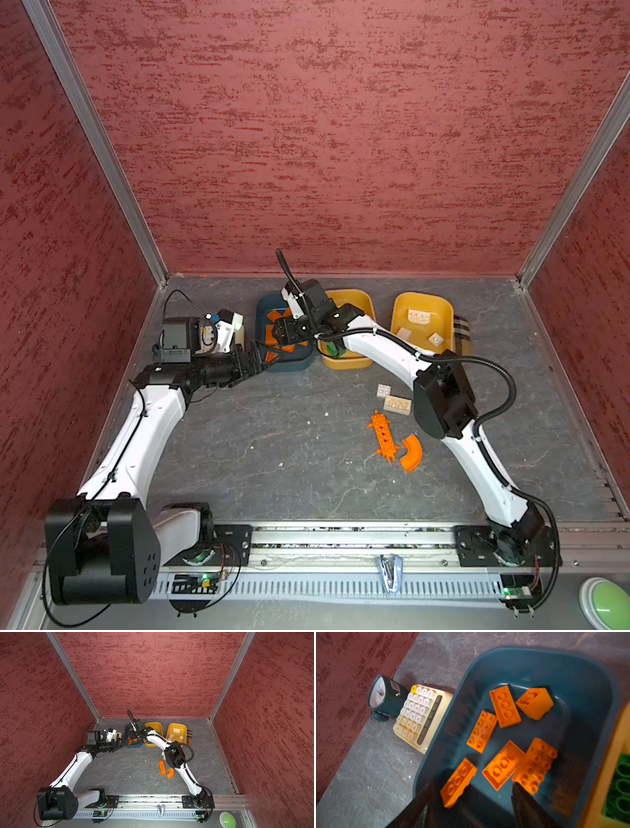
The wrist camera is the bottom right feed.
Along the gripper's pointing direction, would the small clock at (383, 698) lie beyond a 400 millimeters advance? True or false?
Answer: False.
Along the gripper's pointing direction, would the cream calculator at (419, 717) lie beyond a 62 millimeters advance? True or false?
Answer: True.
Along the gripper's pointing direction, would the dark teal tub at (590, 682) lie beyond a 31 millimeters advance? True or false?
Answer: True.
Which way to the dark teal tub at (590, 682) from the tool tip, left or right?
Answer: right
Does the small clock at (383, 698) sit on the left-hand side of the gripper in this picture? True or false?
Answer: True.
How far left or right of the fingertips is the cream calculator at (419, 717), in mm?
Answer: 109 left
